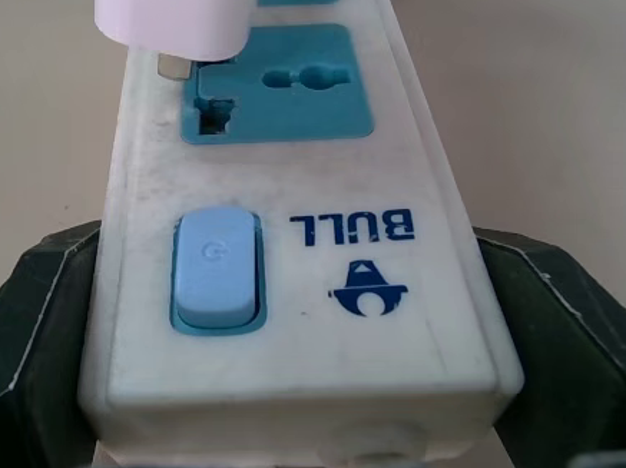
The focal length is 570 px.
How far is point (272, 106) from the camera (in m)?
0.092
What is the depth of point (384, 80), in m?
0.097
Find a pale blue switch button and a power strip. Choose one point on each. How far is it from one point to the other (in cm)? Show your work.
Pale blue switch button: at (215, 281), depth ≈ 7.2 cm
Power strip: at (374, 351), depth ≈ 6.8 cm
Offset across the image ≈ 2.1 cm
Depth offset = 7.2 - 6.8 = 0.4 cm
Total distance = √(offset across the image² + depth offset²) = √(2.1² + 0.4²) = 2.1 cm
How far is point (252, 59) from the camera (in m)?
0.099
